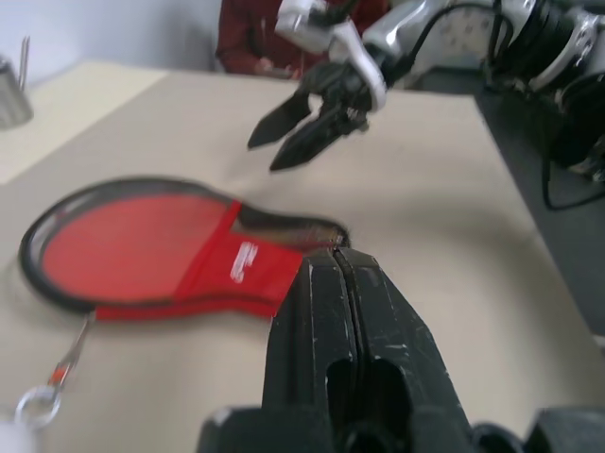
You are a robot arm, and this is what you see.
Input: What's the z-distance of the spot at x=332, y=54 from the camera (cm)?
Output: It's about 33 centimeters away.
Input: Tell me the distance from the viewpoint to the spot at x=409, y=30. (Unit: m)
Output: It's 0.32 meters away.
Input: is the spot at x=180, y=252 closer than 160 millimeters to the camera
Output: nope
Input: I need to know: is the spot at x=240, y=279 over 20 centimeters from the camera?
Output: yep
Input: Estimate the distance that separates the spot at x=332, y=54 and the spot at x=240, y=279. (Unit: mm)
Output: approx 210 millimeters
